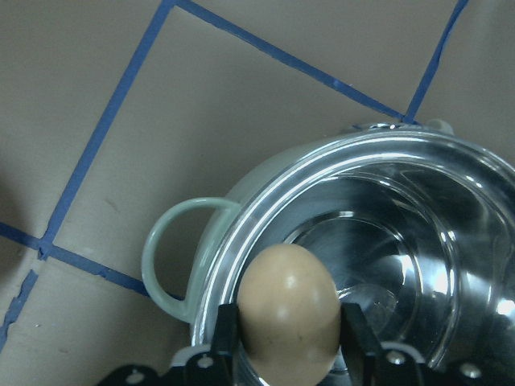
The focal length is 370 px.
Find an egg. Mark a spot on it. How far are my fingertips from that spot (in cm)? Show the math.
Where the fingertips would meet: pixel (288, 328), depth ≈ 16.0 cm
Egg: pixel (288, 303), depth ≈ 14.6 cm
Forward = object depth − fingertip depth = 14.6 − 16.0 = -1.4 cm
Right of the fingertips ≈ -0.1 cm
Down from the fingertips ≈ -1.5 cm
Total distance = √(forward² + right² + down²) = √((-1.4)² + (-0.1)² + (-1.5)²) = 2.1 cm
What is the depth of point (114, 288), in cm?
32.1
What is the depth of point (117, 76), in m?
0.32
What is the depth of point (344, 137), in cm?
21.3
